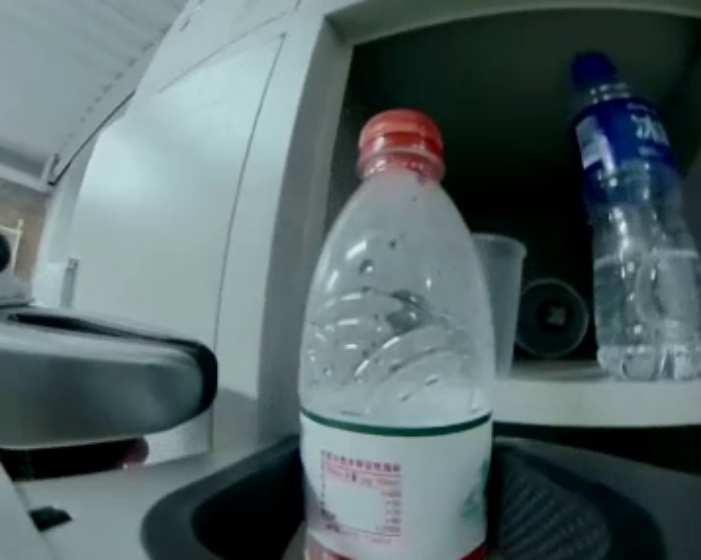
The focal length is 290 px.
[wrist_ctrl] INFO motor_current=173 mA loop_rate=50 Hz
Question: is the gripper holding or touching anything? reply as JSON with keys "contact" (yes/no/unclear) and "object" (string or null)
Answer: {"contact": "unclear", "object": null}

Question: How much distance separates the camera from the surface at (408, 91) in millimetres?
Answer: 228 millimeters

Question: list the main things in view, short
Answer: two plastic bottles, a clear cup, a shelf, a white cabinet panel

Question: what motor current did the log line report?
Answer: 173 mA

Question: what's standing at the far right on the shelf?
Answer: a clear plastic bottle with a blue cap and label

